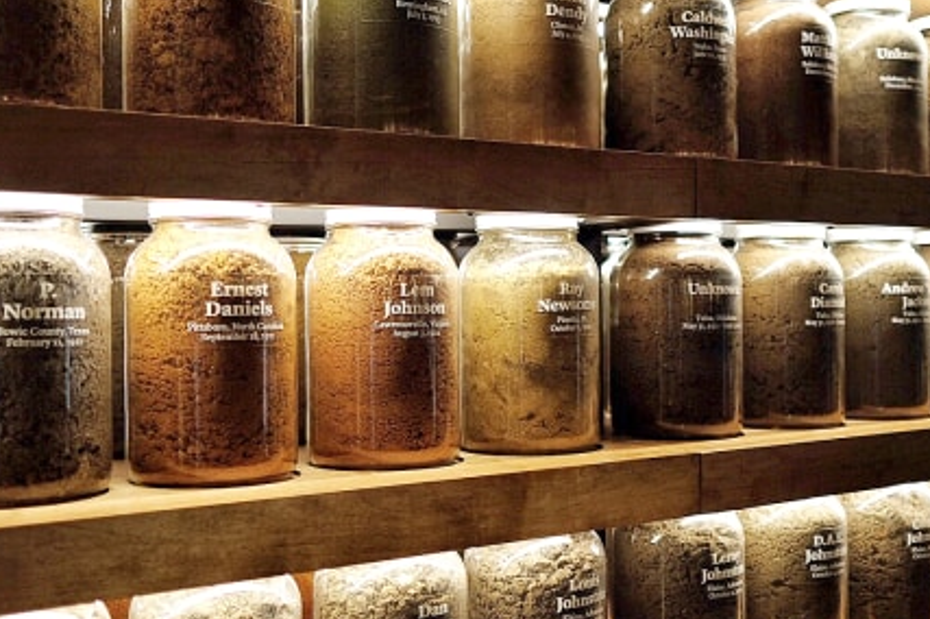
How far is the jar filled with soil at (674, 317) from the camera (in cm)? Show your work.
Endpoints: (675, 222), (674, 439)
Real size: about 24.3 cm
Size in pixels = sqrt((675 - 674)^2 + (439 - 222)^2) = 217 px
Focal length: about 1190 px
Distance = focal length * real size / size in pixels = 1190 * 24.3 / 217 = 133.3 cm
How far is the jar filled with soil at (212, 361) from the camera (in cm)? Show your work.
Endpoints: (212, 202), (212, 487)
Real size: about 24.6 cm
Size in pixels = 487 - 202 = 285 px
Distance = focal length * real size / size in pixels = 1190 * 24.6 / 285 = 102.7 cm
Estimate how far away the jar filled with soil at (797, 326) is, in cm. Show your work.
Endpoints: (788, 223), (797, 428)
Real size: about 24.6 cm
Size in pixels = sqrt((797 - 788)^2 + (428 - 223)^2) = 205 px
Distance = focal length * real size / size in pixels = 1190 * 24.6 / 205 = 142.8 cm
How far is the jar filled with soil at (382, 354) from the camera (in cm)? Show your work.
Endpoints: (383, 208), (382, 469)
Real size: about 24.7 cm
Size in pixels = sqrt((383 - 382)^2 + (469 - 208)^2) = 261 px
Distance = focal length * real size / size in pixels = 1190 * 24.7 / 261 = 112.6 cm
